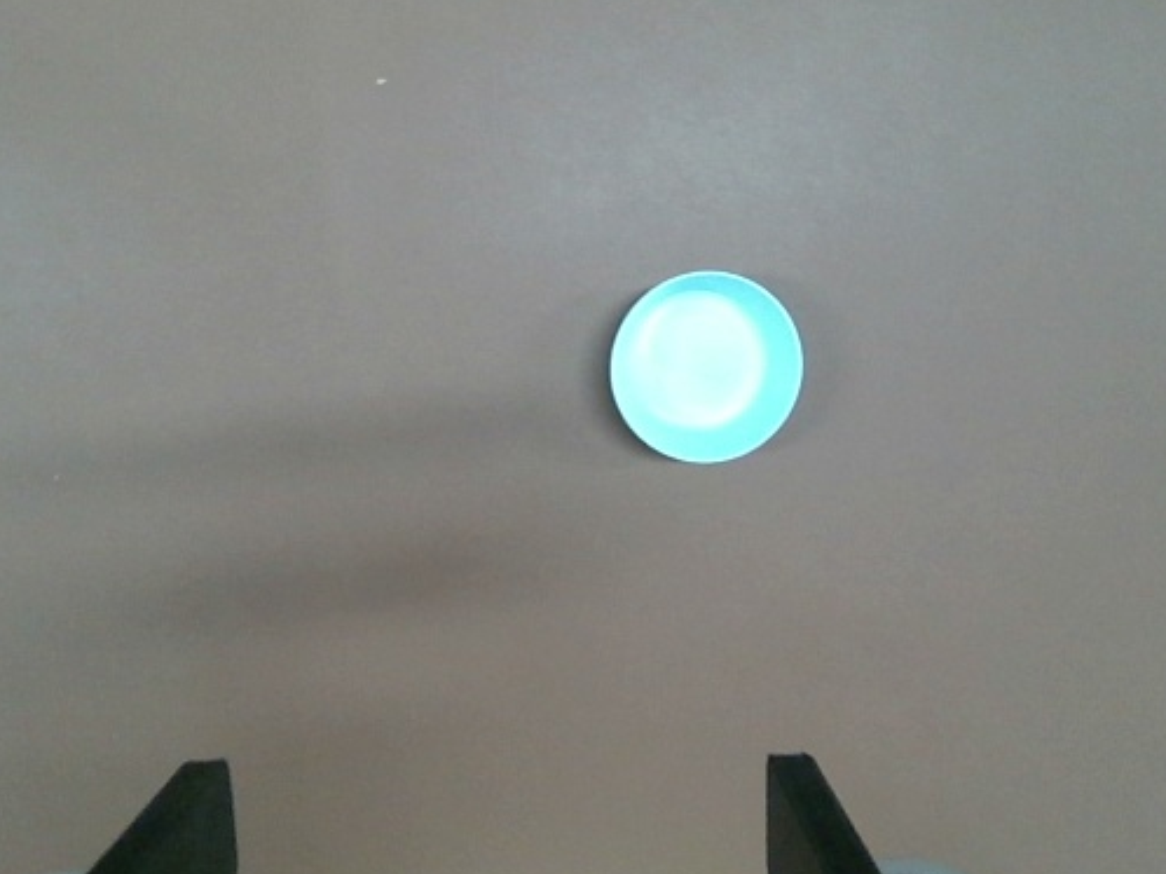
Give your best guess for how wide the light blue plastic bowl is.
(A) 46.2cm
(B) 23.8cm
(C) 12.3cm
C
